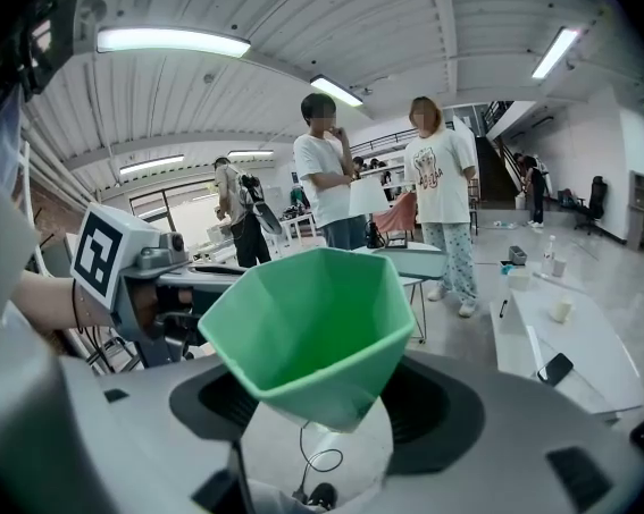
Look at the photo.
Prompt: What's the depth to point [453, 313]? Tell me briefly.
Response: Point [453, 313] sits about 109.6 cm away.

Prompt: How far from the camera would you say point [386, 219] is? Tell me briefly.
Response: That's 259.0 cm.

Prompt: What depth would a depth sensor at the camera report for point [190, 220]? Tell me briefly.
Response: Roughly 386.8 cm.

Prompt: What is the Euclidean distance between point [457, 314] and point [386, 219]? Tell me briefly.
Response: Somewhere around 182.8 cm.

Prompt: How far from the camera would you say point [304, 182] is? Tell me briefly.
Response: 105.7 cm or so.

